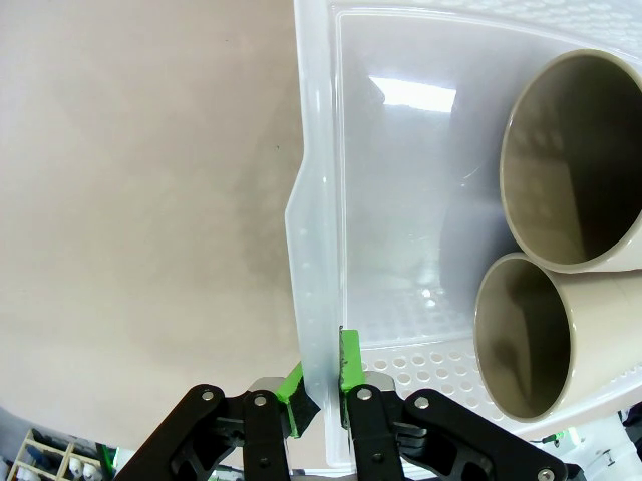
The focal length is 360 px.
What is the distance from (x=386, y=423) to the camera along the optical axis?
3.42 inches

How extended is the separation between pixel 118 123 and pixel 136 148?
0.052 feet

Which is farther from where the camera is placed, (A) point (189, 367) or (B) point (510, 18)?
(A) point (189, 367)

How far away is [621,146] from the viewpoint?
150 mm

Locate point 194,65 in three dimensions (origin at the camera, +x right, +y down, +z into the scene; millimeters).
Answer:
(-55, -79, 139)

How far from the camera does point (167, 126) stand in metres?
0.15

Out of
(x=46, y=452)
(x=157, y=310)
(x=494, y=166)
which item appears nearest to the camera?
(x=494, y=166)

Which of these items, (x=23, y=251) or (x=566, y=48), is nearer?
(x=566, y=48)

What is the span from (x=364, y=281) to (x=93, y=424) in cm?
31.0

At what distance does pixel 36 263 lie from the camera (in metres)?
0.19

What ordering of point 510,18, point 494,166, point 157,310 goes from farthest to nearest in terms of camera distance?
point 157,310 → point 494,166 → point 510,18

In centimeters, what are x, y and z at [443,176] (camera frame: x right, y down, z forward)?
(6.1, -3.4, 17.1)

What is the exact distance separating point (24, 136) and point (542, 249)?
0.896ft

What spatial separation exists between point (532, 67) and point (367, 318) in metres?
0.17

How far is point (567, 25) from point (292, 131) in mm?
149

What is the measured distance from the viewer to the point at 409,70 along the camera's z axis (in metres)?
0.14

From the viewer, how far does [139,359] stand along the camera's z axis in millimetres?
230

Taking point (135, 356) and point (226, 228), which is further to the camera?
point (135, 356)

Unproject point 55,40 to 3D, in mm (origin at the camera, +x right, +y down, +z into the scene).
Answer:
(-131, -102, 124)

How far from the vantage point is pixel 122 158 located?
0.519 feet

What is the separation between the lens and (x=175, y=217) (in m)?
0.17

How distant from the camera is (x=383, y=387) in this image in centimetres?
10.6

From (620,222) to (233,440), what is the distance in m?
0.23
